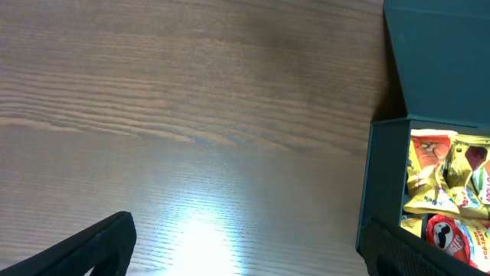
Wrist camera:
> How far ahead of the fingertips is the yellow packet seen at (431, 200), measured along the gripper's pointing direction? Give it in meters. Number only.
0.170
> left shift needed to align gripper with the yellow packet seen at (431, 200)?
nope
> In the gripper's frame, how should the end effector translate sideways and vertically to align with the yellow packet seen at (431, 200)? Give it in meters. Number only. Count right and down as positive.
[0.229, 0.130]
